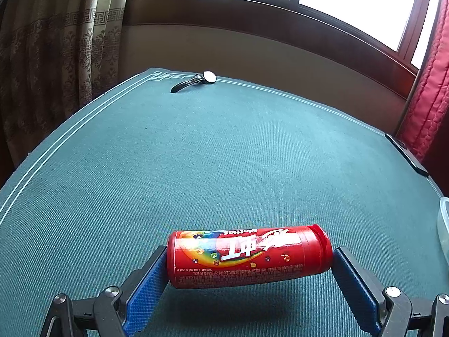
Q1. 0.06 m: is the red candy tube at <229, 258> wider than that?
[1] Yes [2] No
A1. 2

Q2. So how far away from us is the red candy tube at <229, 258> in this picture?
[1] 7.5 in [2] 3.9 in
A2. 2

